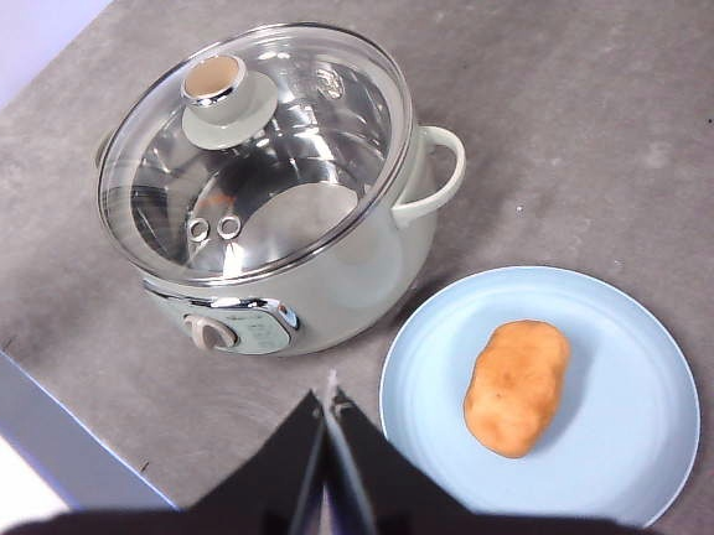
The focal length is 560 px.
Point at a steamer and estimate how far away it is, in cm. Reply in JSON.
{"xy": [294, 266], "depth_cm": 34.8}
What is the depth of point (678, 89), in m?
0.48
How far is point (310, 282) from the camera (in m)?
0.36
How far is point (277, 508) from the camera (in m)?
0.08
